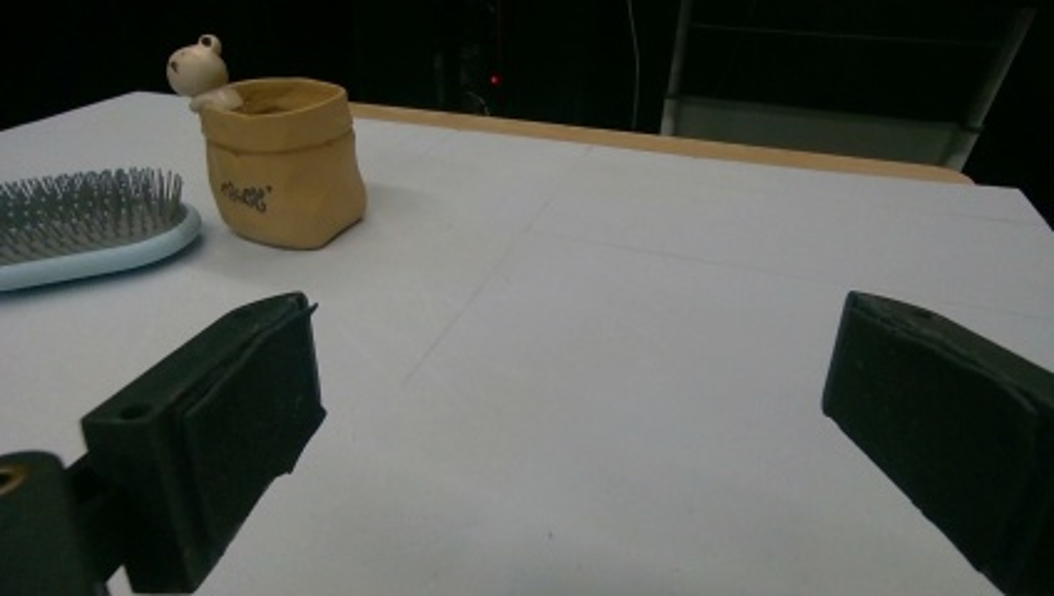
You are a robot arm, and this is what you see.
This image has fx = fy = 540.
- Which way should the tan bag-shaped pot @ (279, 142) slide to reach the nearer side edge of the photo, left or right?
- left
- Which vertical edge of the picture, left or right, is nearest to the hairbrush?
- left
